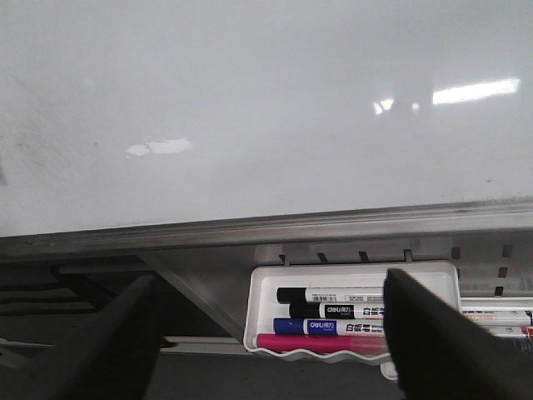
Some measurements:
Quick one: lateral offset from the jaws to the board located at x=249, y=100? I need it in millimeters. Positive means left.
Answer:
11
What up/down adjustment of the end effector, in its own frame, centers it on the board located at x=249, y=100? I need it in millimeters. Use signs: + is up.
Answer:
33
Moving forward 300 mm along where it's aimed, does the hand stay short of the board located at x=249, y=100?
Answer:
Nope.
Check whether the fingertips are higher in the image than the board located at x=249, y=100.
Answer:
Nope.
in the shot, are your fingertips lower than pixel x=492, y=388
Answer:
Nope.
